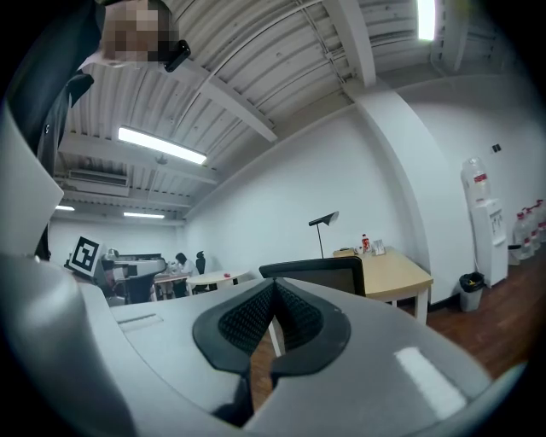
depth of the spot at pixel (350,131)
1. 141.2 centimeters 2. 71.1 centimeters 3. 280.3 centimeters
1. 141.2 centimeters

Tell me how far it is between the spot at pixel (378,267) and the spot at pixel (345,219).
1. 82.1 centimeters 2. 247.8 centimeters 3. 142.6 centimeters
1. 82.1 centimeters

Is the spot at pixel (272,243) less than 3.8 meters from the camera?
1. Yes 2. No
1. Yes

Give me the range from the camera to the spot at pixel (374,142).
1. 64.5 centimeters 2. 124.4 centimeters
2. 124.4 centimeters

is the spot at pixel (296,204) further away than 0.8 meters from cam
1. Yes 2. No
1. Yes

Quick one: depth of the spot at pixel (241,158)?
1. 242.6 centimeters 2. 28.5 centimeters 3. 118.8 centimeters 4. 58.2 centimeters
1. 242.6 centimeters

